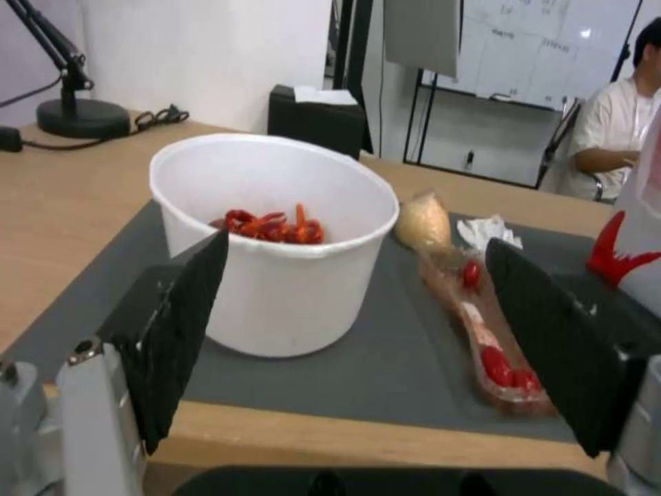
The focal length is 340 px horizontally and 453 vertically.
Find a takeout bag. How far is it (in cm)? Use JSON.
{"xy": [625, 257], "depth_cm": 46.6}
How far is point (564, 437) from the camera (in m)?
0.27
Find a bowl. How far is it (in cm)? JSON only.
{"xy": [290, 298], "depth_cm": 24.4}
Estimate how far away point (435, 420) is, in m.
0.26
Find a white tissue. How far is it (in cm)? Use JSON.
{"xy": [476, 231], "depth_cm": 54.5}
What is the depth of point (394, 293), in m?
0.38
